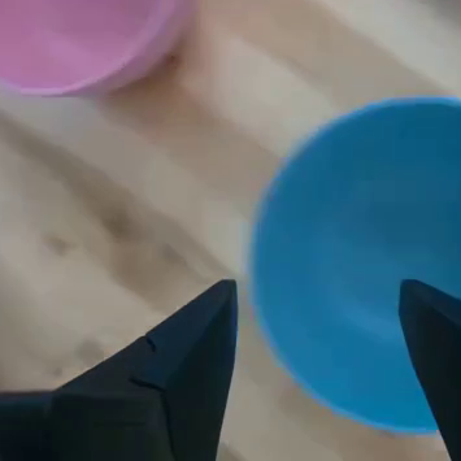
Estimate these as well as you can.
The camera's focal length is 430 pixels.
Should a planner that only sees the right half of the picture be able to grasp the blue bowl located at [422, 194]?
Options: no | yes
yes
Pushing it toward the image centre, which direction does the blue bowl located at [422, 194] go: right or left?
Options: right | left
left
